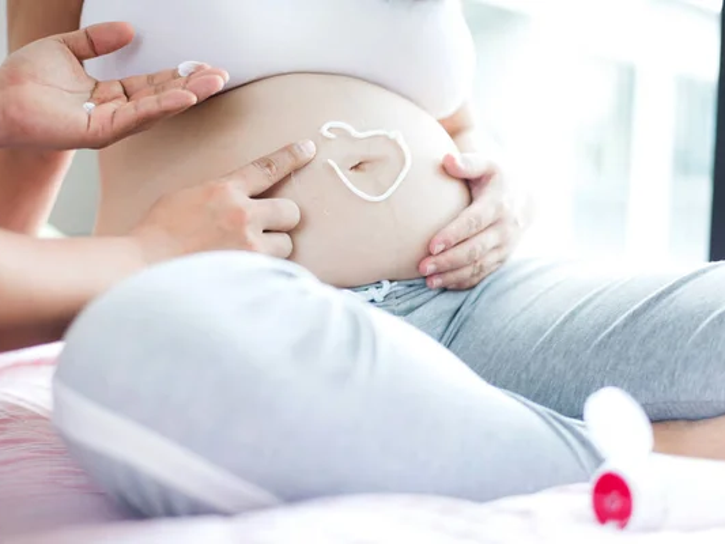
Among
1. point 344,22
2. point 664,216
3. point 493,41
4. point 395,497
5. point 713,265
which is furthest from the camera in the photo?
point 664,216

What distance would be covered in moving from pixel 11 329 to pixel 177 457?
232 mm

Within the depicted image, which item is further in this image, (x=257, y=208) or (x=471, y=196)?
(x=471, y=196)

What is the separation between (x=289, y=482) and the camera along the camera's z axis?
462mm

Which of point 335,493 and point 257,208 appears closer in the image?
point 335,493

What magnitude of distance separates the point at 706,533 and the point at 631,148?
19.1ft

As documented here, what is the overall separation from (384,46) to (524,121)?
11.1ft

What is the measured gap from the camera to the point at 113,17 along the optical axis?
3.07 ft

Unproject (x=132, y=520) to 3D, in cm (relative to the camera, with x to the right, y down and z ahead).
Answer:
(-13, 14, 48)

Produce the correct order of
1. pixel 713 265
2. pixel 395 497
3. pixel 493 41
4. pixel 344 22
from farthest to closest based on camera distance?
pixel 493 41 > pixel 344 22 > pixel 713 265 > pixel 395 497

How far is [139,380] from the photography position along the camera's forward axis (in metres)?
0.44

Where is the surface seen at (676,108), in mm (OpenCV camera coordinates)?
(2369, -1236, 6311)

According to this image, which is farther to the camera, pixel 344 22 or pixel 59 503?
pixel 344 22

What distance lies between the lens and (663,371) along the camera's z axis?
0.68 m

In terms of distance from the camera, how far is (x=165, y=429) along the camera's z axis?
435 millimetres

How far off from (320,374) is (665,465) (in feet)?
0.75

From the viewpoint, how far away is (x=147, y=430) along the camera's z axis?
44 centimetres

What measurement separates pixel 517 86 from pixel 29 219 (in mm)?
3501

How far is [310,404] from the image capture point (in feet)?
1.49

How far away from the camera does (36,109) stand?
73cm

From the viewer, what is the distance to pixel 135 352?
439 millimetres

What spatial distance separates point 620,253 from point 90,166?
4797mm

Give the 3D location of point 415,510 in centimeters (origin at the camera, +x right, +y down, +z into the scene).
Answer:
(3, 13, 46)
